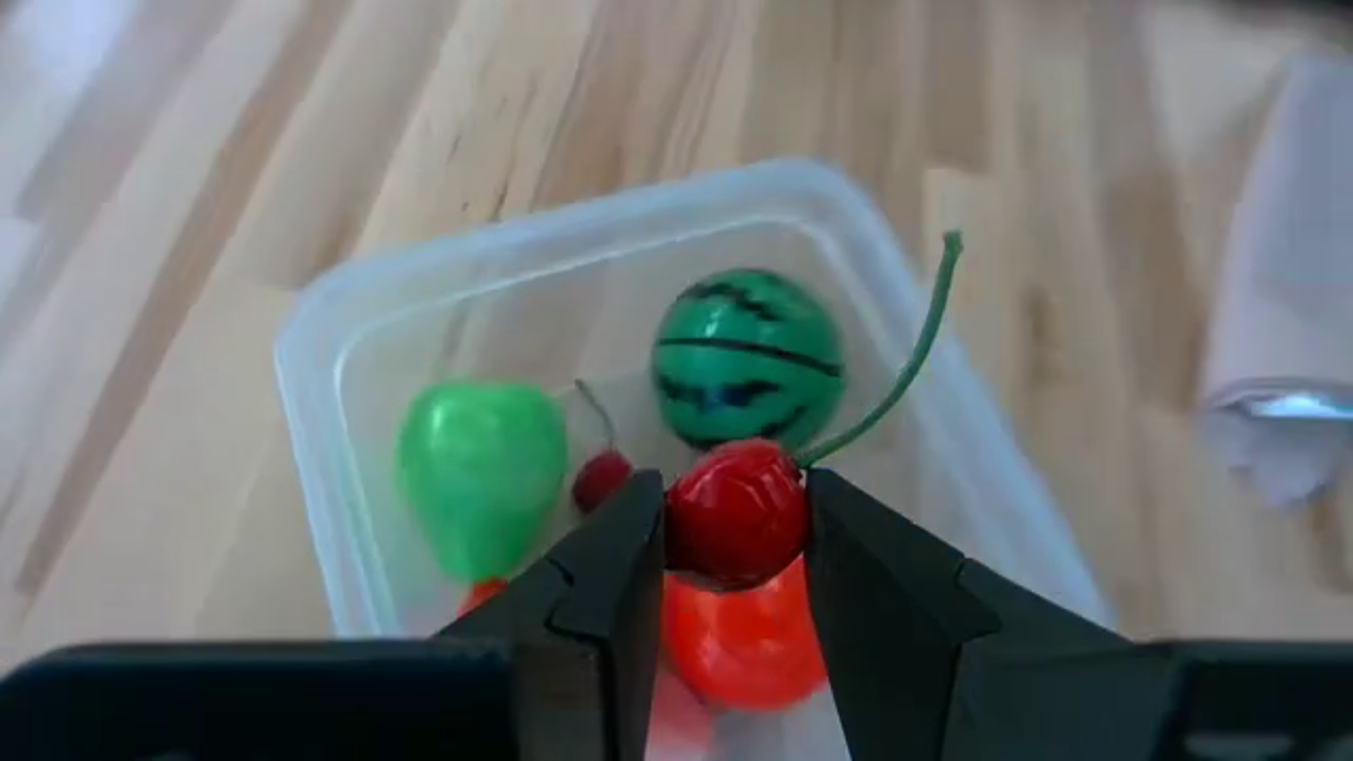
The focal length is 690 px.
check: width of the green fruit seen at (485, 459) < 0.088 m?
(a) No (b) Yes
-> b
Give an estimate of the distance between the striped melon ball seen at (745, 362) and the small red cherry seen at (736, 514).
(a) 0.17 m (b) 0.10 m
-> b
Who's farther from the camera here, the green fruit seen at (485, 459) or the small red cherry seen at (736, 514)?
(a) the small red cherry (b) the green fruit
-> b
